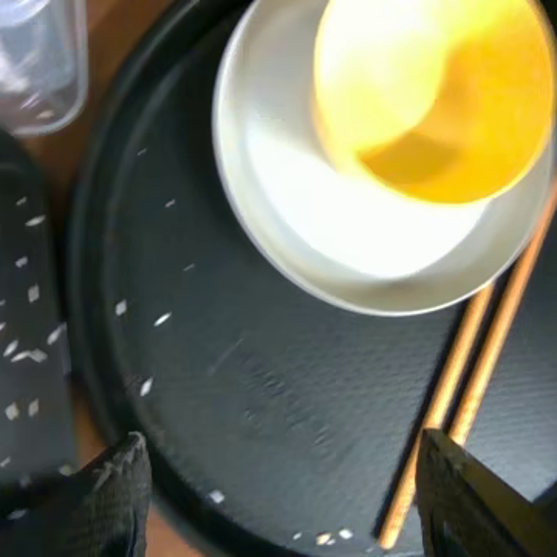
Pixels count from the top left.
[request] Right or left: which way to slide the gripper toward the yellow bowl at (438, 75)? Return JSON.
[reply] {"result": "right"}
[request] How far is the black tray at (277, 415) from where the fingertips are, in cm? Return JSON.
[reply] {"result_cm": 17.5}
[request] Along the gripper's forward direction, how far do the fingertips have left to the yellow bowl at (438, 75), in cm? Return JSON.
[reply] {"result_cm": 22.8}
